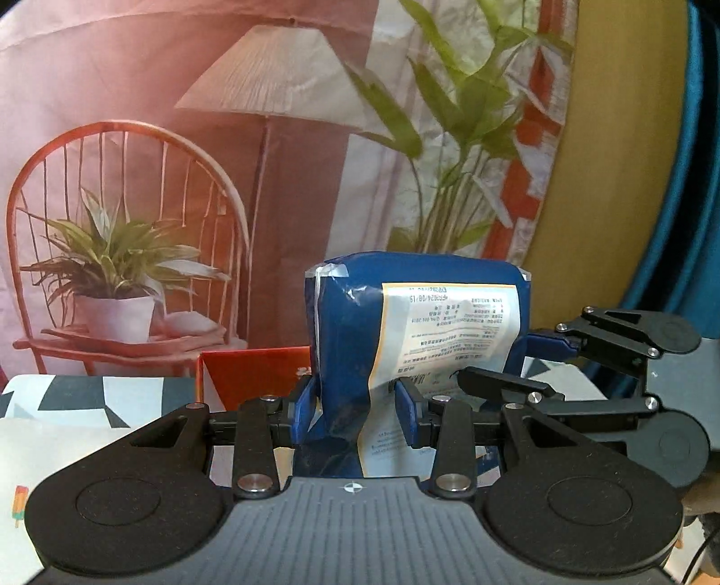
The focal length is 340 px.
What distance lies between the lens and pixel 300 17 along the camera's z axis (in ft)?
0.956

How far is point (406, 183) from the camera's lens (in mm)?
461

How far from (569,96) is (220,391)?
0.703 metres

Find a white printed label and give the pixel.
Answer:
[419, 324]

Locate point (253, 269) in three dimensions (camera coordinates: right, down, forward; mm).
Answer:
(-145, -47, 458)

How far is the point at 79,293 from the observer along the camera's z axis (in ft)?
1.227

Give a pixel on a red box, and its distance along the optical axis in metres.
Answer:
(257, 374), 0.292 metres

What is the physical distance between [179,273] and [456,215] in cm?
42.4

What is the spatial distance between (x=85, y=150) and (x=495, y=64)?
0.580 meters

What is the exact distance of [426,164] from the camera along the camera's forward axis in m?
0.453

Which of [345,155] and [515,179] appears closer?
[345,155]

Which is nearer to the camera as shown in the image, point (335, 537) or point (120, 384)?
point (335, 537)

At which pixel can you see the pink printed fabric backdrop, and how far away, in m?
(135, 68), 0.256 m

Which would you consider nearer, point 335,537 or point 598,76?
point 335,537

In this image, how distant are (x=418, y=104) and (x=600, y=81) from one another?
0.405 metres

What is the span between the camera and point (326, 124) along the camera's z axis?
15.09 inches

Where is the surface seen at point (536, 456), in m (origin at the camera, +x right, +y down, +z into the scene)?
(0.041, 0.035, 0.064)

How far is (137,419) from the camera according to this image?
31.8cm

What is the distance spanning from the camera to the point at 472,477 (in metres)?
0.061

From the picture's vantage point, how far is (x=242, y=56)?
29.9 centimetres
